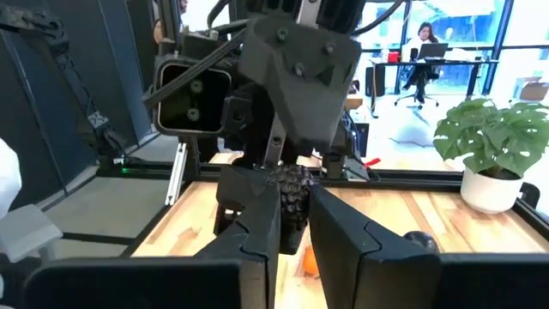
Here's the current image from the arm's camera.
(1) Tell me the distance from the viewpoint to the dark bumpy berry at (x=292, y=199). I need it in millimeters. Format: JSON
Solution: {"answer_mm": 106}
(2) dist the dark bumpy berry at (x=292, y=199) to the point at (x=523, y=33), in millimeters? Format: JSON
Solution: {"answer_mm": 4996}
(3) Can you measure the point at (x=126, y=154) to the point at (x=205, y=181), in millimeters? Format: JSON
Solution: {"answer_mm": 255}
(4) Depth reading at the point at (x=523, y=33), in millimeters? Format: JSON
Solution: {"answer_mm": 3587}
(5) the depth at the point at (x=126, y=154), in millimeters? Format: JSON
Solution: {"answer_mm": 788}
